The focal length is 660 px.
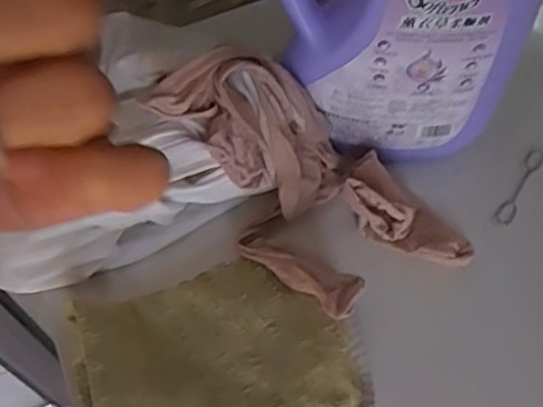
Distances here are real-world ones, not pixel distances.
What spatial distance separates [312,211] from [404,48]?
5.65 inches

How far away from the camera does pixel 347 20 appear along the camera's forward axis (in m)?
0.43

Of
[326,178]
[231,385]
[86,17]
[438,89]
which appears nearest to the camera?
[86,17]

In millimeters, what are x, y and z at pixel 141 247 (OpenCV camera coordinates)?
(-95, 32, 488)

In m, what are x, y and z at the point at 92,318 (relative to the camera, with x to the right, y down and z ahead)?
(-0.113, 0.073, 0.421)

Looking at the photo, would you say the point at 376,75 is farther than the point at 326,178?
No

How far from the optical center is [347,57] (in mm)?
446

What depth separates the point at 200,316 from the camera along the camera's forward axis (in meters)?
0.44

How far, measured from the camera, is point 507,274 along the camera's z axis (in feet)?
1.64

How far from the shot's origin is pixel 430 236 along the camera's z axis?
47.6 cm

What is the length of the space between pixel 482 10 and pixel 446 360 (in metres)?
0.26

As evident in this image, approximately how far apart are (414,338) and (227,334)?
0.16m

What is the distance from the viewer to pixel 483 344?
1.633ft

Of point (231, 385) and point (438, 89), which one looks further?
point (438, 89)

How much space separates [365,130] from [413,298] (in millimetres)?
135

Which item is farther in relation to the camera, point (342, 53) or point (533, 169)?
point (533, 169)

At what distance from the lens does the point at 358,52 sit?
1.435 ft

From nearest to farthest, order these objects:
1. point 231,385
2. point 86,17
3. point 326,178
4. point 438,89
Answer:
1. point 86,17
2. point 231,385
3. point 438,89
4. point 326,178

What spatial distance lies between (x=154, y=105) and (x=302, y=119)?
0.394ft

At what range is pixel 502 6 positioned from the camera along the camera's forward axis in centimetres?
39.8

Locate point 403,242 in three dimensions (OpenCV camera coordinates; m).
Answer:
(0.095, 0.029, 0.475)

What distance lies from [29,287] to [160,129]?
0.468 feet

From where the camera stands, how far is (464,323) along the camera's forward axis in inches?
19.82
